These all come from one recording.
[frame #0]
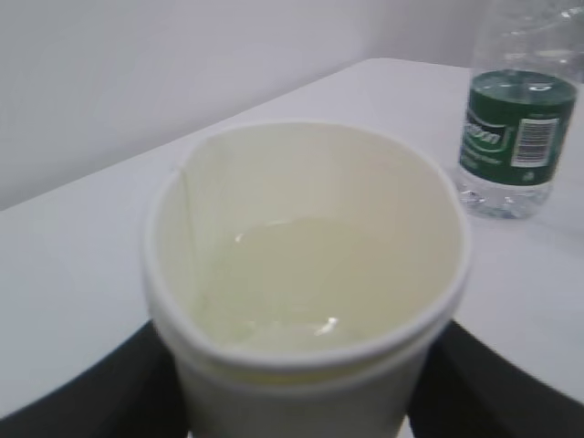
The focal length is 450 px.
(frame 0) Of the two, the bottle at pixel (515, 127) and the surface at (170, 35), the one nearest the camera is the bottle at pixel (515, 127).
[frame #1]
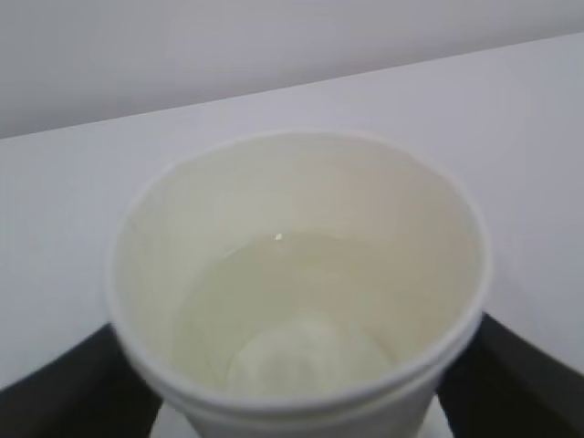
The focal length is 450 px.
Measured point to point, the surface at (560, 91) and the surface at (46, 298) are 0.331 m apart.
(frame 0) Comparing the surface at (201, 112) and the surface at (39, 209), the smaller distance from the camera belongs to the surface at (39, 209).
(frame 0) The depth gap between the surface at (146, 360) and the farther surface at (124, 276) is 0.179 m.
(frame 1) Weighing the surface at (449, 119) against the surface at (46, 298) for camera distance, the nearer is the surface at (46, 298).
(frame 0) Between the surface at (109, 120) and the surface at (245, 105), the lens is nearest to the surface at (109, 120).
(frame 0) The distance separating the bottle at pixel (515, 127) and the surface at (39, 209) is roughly 0.327 m.
